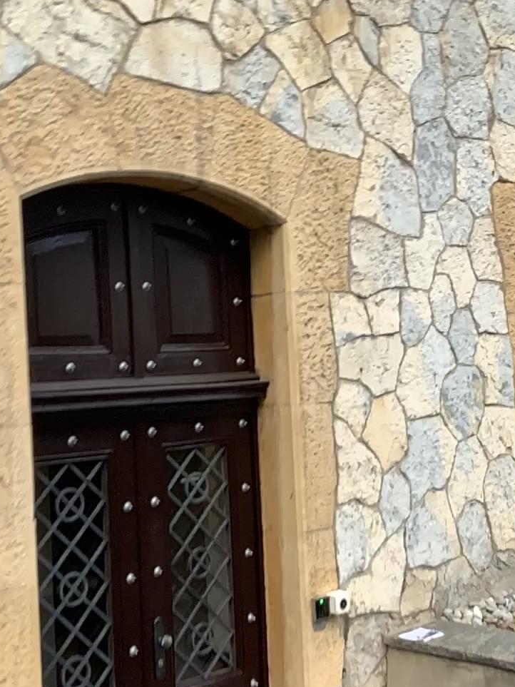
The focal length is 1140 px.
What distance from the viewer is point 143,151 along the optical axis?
4489mm

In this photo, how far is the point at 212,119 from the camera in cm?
473

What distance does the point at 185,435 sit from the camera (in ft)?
16.2

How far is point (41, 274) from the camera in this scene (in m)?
4.37

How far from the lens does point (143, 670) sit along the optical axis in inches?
187

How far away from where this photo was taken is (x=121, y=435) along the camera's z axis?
470 cm
